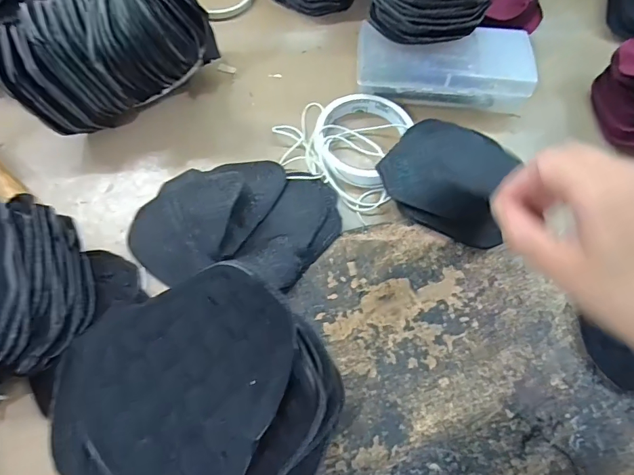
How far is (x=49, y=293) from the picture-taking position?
0.279 meters

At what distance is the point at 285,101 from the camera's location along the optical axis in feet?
1.370

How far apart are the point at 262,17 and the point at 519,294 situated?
1.189ft

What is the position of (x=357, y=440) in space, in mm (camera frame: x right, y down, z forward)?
(27, 134, 284)

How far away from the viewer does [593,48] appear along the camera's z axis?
1.408 feet

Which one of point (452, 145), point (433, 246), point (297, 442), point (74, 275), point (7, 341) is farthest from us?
point (452, 145)

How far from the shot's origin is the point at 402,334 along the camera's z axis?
31.4 centimetres

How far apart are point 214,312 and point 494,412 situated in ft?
0.676

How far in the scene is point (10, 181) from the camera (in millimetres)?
350

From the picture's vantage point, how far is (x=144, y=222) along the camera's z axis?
0.355 meters

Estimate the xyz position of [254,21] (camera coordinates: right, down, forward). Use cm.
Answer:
(-6.5, -22.2, 44.4)

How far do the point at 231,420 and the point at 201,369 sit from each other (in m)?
0.028

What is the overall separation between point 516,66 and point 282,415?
34.6cm

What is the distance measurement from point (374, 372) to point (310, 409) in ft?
0.341

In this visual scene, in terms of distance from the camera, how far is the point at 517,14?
41.0cm

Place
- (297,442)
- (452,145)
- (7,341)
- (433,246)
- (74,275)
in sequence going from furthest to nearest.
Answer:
1. (452,145)
2. (433,246)
3. (74,275)
4. (7,341)
5. (297,442)

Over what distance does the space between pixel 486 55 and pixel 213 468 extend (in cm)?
38.0

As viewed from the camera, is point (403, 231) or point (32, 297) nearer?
point (32, 297)

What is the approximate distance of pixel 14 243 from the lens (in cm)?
27.3

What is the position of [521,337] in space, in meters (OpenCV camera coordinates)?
(0.150, 0.074, 0.316)

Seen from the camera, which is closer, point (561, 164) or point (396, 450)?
point (561, 164)

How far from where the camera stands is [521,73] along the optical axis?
1.222ft

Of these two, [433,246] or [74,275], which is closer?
[74,275]
